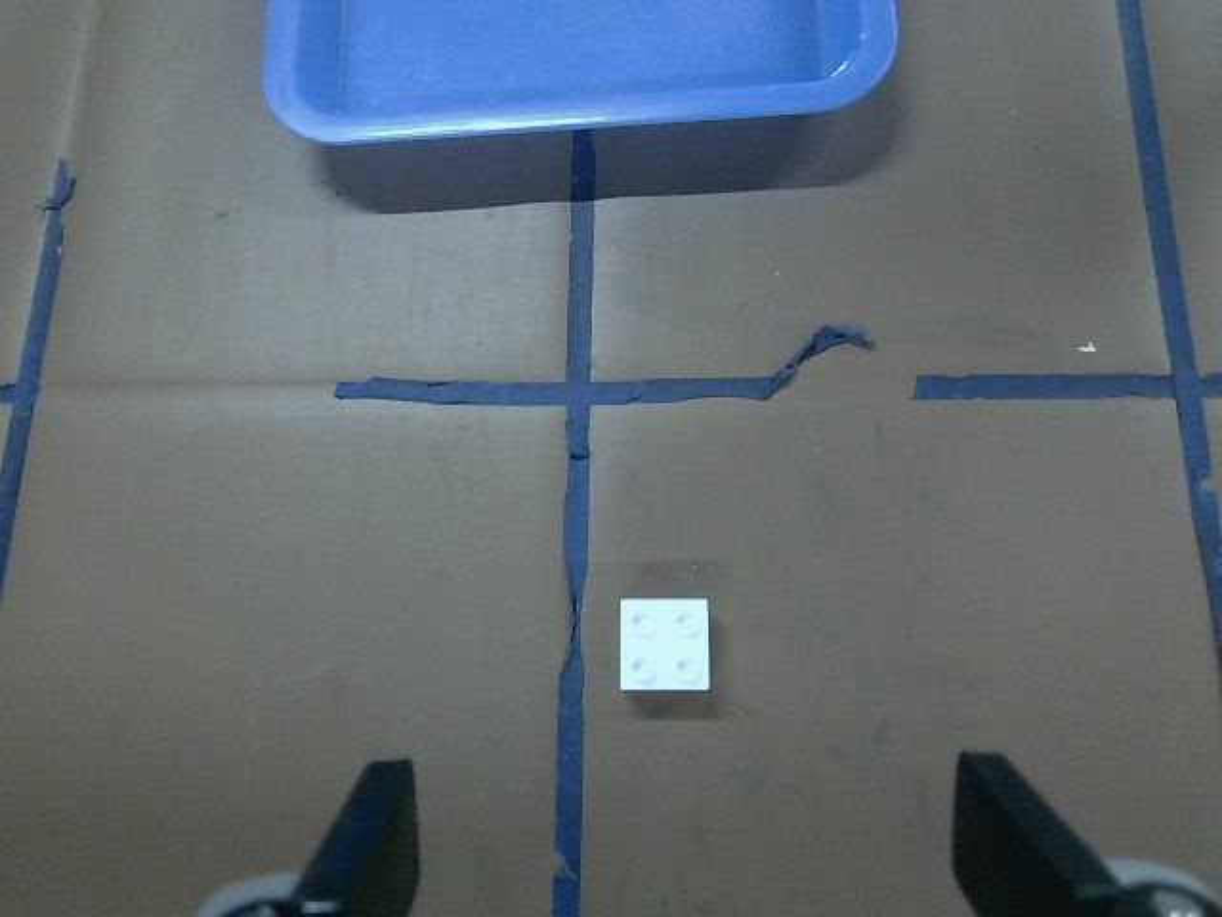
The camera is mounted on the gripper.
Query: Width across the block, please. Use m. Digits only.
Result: 0.03
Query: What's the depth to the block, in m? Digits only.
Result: 0.32
